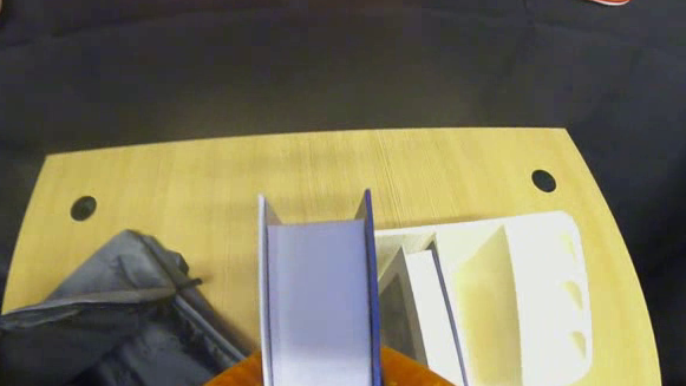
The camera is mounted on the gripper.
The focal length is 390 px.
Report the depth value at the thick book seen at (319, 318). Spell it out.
Ten centimetres

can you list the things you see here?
there's a wooden table with two dark round holes, a black bag-like item, a white plastic bin, books, orange gripper fingers and dark cloth behind.

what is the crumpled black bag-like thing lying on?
on the wooden table

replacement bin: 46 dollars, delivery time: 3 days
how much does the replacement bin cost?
46 dollars

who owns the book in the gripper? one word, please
unknown

